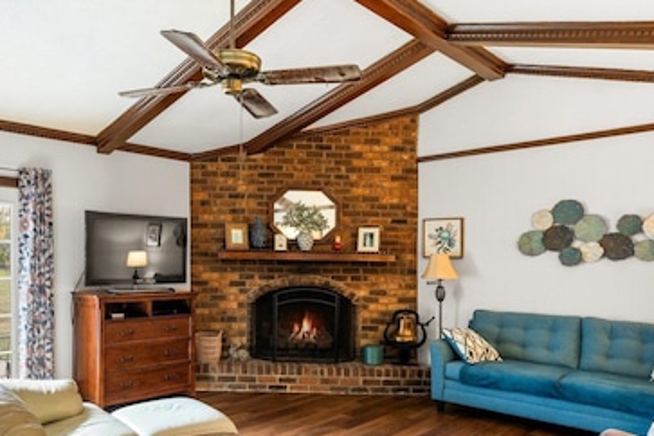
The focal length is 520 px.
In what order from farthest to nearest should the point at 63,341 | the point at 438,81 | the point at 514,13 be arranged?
1. the point at 438,81
2. the point at 63,341
3. the point at 514,13

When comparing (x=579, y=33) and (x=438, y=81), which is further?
(x=438, y=81)

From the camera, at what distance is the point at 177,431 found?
8.55 ft

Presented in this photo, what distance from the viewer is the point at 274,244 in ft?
18.1

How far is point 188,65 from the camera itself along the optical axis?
11.9ft

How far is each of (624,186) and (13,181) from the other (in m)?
5.20

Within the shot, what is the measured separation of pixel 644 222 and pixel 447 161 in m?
1.74

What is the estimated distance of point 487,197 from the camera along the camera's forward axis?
5.51m

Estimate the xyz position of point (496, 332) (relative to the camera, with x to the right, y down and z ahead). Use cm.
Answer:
(152, 109, 508)

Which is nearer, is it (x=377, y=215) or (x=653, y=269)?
(x=653, y=269)

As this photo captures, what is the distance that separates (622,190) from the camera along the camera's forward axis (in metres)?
4.96

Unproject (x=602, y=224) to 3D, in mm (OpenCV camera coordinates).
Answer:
(2303, 89, 4988)

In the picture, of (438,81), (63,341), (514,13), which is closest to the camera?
(514,13)

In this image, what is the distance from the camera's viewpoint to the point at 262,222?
5498 millimetres

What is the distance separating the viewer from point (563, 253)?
16.7 ft

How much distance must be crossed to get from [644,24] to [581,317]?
2.48 m

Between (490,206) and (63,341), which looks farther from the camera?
(490,206)

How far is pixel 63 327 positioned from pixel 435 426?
3.34m

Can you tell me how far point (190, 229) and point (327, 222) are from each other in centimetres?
150

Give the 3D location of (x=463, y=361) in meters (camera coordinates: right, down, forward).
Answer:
(1.13, 1.25, 4.63)

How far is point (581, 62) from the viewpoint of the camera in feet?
15.5

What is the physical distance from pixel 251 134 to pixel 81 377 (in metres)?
2.89

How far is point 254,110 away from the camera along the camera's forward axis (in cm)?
295
